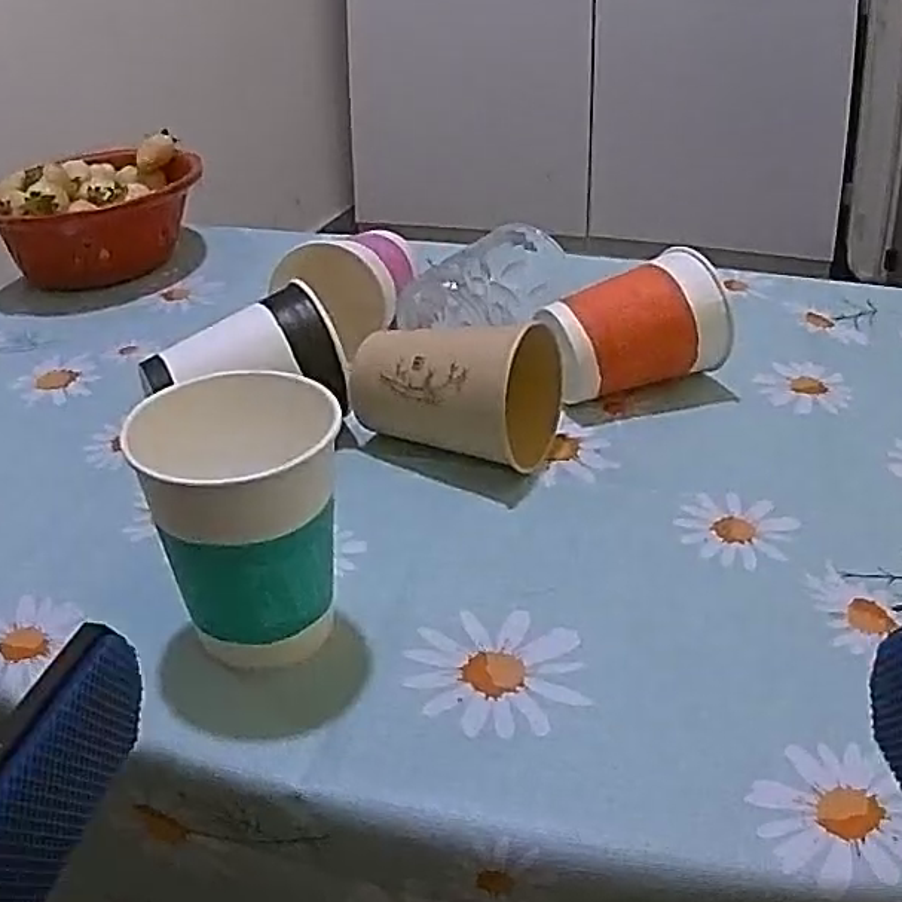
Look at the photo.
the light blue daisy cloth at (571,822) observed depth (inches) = 10.1
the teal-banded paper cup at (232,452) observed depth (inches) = 12.6
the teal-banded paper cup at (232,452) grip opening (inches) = 2.3
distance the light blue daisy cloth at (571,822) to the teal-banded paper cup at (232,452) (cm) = 17.3
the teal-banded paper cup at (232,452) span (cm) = 10.6
